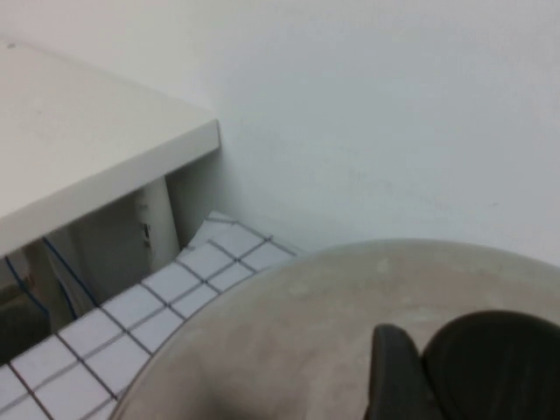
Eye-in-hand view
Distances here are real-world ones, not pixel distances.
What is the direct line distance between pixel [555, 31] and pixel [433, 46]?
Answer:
roughly 77 mm
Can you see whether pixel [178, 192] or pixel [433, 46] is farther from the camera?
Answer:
pixel [178, 192]
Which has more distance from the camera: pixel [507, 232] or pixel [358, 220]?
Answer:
pixel [358, 220]
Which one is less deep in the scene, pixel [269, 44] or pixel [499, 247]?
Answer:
pixel [499, 247]
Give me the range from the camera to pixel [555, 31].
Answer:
roughly 303 mm
